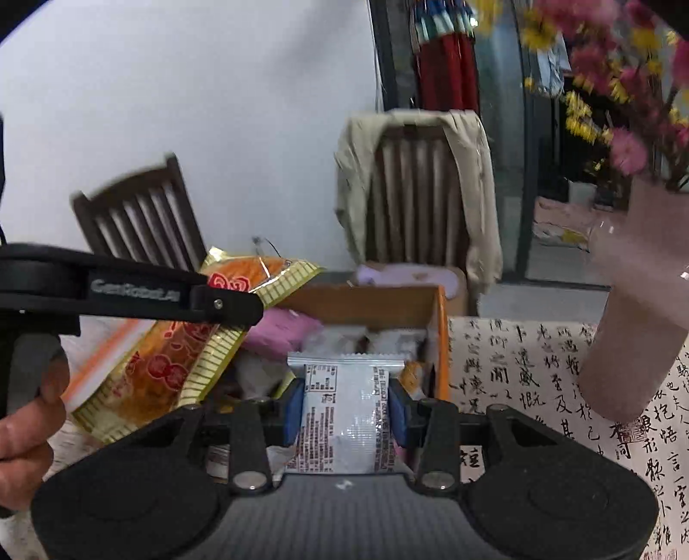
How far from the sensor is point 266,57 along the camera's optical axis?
1.166m

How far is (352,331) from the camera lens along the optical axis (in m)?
0.331

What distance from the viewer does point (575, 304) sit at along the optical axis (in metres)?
1.479

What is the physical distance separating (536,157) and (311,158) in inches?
45.71

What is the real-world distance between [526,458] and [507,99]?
1.869 m

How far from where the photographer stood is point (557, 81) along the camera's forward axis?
1285mm

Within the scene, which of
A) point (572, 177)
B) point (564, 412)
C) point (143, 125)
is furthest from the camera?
point (572, 177)

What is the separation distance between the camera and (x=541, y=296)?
1.579 meters

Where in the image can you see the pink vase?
(637, 310)

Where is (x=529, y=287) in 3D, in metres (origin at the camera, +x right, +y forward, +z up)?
(1.079, 1.662, 0.134)

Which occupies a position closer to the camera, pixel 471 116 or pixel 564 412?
pixel 564 412

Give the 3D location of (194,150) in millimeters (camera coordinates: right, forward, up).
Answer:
(-545, 955, 573)

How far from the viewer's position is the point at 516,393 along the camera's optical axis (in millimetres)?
255

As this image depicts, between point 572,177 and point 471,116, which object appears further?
point 572,177

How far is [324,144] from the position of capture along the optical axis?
56.07 inches

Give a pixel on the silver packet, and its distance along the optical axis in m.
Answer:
(349, 414), 0.118 m

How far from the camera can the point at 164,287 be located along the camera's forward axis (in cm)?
9.4

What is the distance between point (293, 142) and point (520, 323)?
1454 millimetres

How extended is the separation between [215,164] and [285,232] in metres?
0.632
